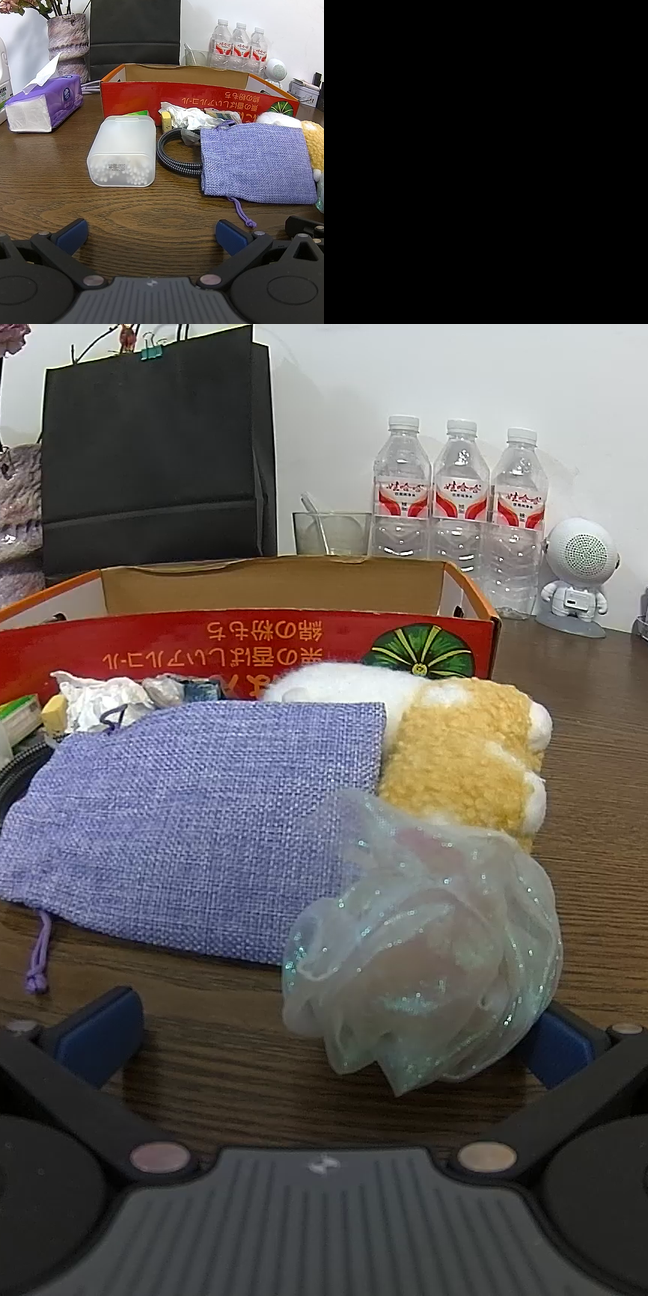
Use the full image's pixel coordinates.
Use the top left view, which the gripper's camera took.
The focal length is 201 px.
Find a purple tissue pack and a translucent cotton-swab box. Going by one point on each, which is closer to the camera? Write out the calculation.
Purple tissue pack: at (43, 106), depth ≈ 26.2 cm
Translucent cotton-swab box: at (122, 152), depth ≈ 17.7 cm
Compare the depths: 17.7 < 26.2
Closer: translucent cotton-swab box
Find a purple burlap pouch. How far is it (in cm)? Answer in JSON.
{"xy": [256, 161], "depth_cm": 18.8}
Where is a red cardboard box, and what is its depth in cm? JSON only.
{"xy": [197, 100], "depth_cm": 27.2}
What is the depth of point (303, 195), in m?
0.170
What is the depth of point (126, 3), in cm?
39.4
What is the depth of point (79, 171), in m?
0.214
